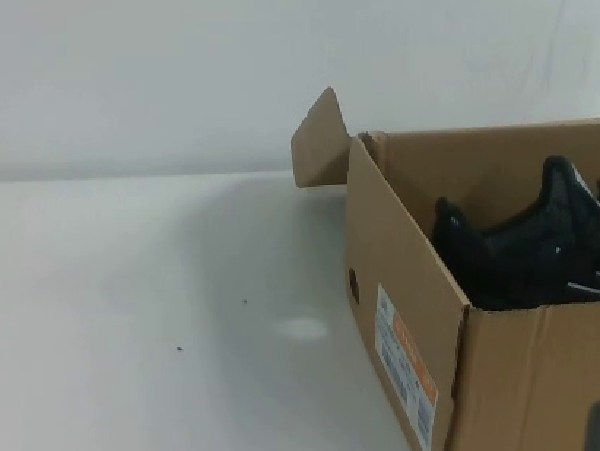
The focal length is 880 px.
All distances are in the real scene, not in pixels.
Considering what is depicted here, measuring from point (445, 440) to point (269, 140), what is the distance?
437 millimetres

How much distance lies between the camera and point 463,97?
0.818 meters

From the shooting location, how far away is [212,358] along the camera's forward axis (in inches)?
22.31

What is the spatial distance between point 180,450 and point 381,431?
0.380 ft

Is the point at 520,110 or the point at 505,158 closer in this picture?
the point at 505,158

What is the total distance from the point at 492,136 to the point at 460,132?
2.2cm

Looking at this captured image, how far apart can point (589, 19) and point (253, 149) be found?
318 mm

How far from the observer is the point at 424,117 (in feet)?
2.702

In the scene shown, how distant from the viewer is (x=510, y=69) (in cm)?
80.9

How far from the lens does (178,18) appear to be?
74.2 centimetres

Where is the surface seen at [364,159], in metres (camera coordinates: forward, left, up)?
(0.544, -0.039, 0.040)

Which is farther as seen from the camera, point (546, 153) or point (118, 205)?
point (118, 205)

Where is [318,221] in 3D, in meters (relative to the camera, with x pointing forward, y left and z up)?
(0.737, -0.016, 0.004)

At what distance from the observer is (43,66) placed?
2.450 ft

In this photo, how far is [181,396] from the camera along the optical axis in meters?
0.532

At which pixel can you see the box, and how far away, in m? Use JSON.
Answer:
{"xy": [587, 384], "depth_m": 0.423}

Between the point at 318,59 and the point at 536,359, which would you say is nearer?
the point at 536,359

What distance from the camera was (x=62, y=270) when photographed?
0.657m

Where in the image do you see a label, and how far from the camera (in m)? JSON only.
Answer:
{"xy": [405, 369], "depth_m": 0.486}
